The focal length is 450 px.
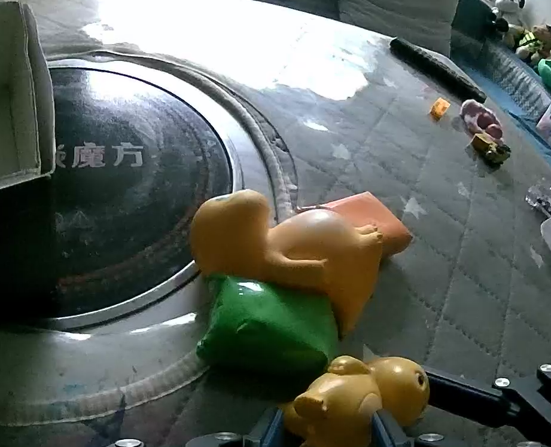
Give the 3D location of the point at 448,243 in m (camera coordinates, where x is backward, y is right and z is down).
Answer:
(-0.318, 0.130, 0.012)

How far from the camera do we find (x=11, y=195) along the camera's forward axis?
0.134m

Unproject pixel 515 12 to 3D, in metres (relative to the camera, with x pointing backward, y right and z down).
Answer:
(-2.011, 1.248, -1.247)

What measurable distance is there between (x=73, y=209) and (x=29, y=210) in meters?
0.087

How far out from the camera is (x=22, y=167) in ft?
0.726

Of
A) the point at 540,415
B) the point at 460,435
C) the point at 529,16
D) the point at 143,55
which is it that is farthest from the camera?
the point at 529,16

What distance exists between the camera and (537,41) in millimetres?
1900

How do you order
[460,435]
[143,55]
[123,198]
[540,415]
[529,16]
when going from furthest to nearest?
[529,16] → [143,55] → [123,198] → [460,435] → [540,415]

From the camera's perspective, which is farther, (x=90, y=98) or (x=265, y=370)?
(x=90, y=98)

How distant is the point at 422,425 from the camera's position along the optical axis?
0.657 feet

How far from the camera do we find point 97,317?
0.189 m

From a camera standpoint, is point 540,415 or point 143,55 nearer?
point 540,415

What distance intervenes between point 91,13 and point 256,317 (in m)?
0.382

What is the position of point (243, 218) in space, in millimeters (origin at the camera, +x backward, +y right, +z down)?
(-205, -15, -3)

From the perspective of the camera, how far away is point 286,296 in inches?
7.57

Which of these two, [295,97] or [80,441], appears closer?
[80,441]

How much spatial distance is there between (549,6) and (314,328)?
8.325ft

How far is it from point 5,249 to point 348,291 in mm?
152

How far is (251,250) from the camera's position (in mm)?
201

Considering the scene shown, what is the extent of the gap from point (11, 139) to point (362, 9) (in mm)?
1831

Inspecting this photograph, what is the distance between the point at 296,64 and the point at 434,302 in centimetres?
28.9

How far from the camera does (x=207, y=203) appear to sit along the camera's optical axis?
212 mm

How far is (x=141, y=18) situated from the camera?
411mm
